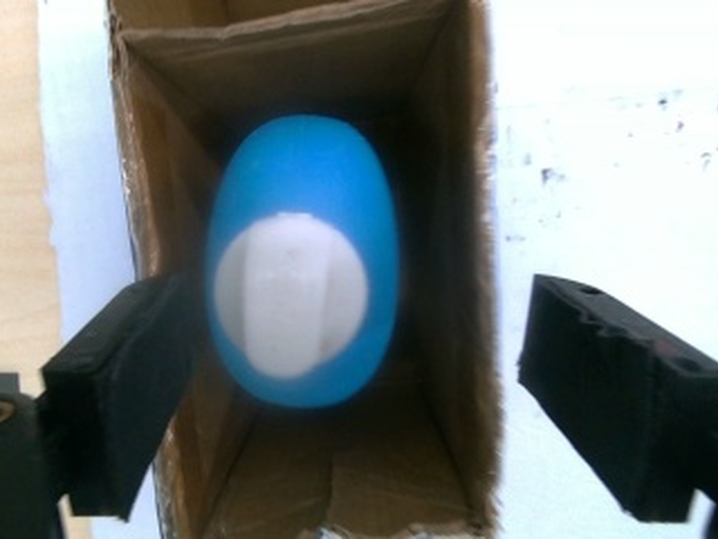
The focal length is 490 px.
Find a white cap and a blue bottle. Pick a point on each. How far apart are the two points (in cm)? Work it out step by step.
White cap: at (292, 297), depth: about 9.5 cm
Blue bottle: at (304, 203), depth: about 11.9 cm
Gap across the image: about 2.2 cm
Depth gap = 11.9 - 9.5 = 2.4 cm
Straight-line distance = sqrt(gap across the image^2 + depth gap^2) = sqrt(2.2^2 + 2.4^2) = 3.3 cm
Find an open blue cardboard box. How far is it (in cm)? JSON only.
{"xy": [461, 169], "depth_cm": 14.1}
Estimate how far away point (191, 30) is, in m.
0.13
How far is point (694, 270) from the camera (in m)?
0.28
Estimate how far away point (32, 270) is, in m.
0.33
